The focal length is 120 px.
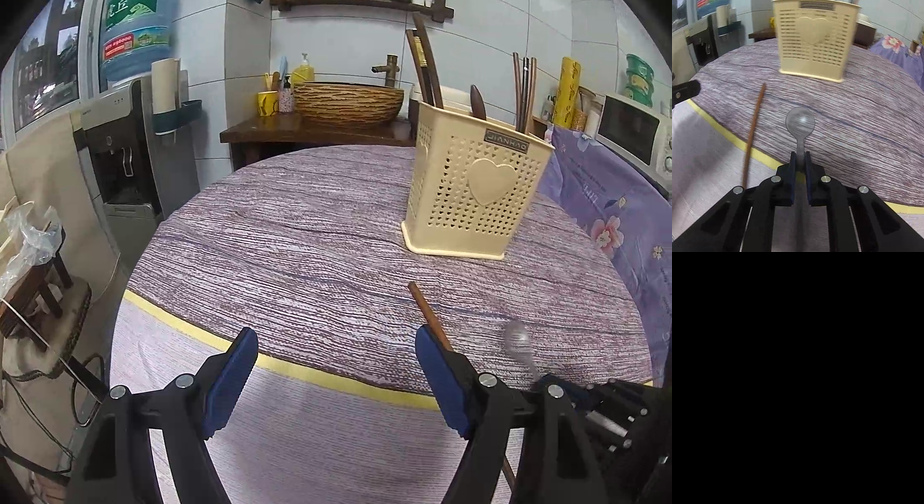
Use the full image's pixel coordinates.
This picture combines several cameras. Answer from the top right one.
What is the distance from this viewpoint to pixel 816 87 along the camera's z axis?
206 millimetres

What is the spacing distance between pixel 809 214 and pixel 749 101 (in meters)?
0.178

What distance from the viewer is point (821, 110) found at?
0.173 meters

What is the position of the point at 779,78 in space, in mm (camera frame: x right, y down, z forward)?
(-37, -90, 223)

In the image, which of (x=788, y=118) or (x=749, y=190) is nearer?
(x=749, y=190)

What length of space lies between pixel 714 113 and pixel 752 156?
11.0 centimetres

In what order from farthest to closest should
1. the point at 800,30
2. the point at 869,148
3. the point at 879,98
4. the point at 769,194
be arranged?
the point at 879,98, the point at 800,30, the point at 869,148, the point at 769,194

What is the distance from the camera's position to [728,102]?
0.608 feet

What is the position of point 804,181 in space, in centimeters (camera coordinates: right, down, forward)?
(0.6, 5.5, 11.4)

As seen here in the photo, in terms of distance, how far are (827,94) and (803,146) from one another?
0.104 metres

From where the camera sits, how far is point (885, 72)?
0.281 metres

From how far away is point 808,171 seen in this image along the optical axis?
0.284 feet

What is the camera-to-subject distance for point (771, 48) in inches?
13.90

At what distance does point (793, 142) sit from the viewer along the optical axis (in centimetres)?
14.2

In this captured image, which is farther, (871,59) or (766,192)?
(871,59)

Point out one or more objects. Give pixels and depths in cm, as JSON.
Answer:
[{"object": "purple-clothed table", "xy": [870, 114], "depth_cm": 17.0}, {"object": "translucent grey plastic spoon", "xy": [800, 123], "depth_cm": 15.7}]

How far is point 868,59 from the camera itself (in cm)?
32.7

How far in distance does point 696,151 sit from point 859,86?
0.996 ft
